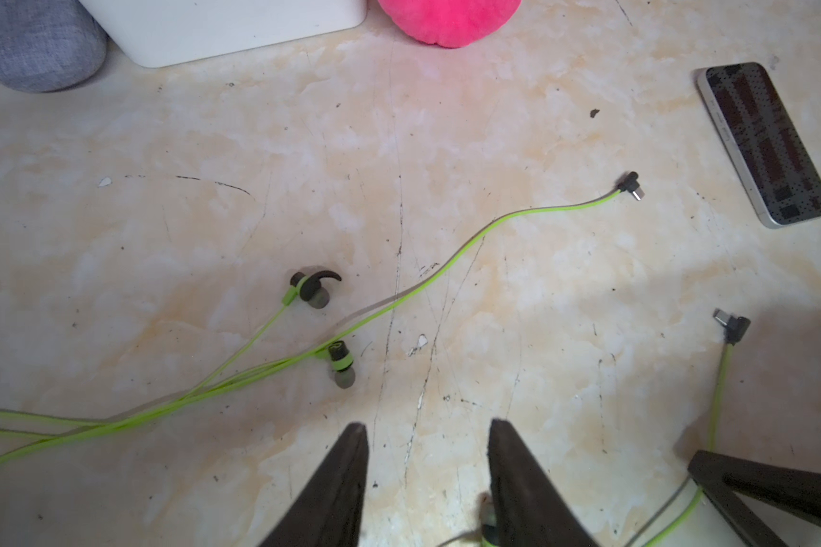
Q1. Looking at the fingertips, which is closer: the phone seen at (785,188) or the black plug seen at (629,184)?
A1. the black plug

